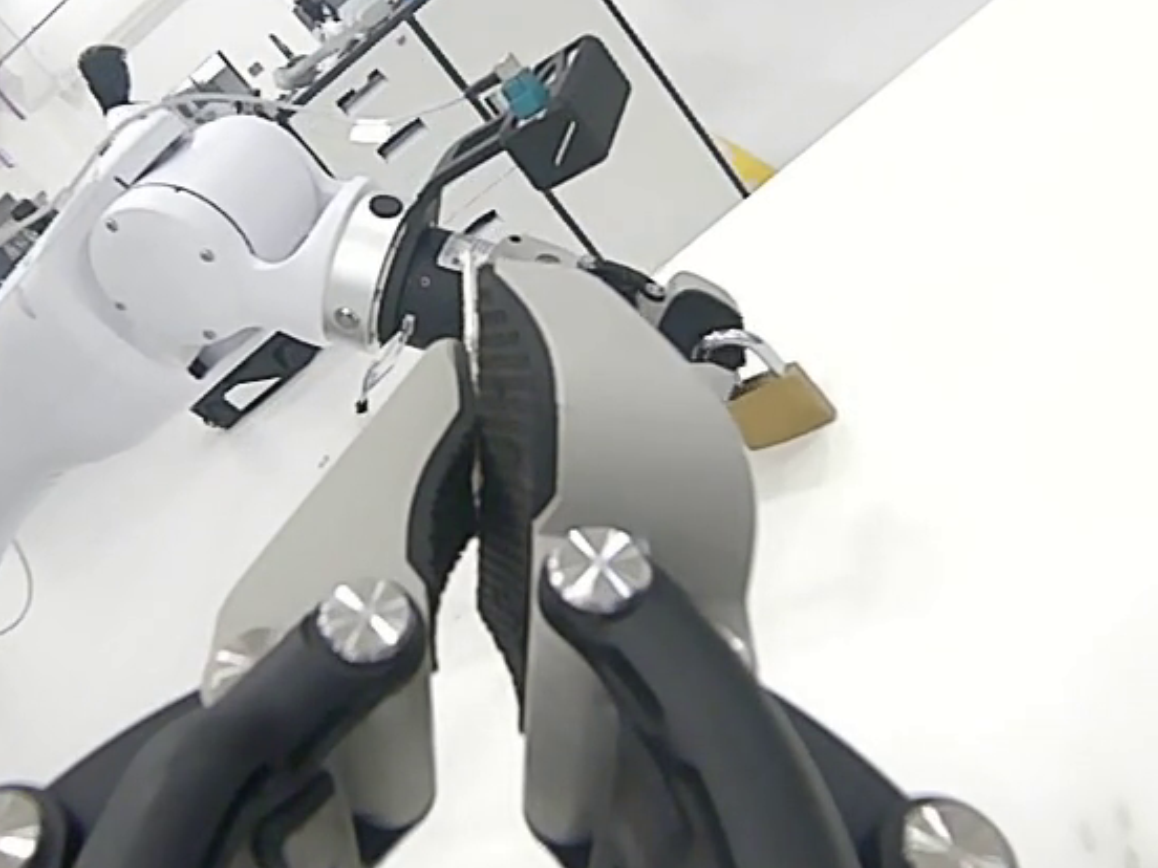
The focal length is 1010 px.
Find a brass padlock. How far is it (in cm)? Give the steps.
Pixel: (781, 403)
Edges: (740, 332), (796, 437)
Size in pixels = √((796 - 740)² + (437 - 332)²) = 119 px
True size ≈ 5.5 cm
Depth = focal length × true size / size in pixels = 1010 × 5.5 / 119 = 46.7 cm
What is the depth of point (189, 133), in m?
0.46
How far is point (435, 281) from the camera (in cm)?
43.2
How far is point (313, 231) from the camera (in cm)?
43.2
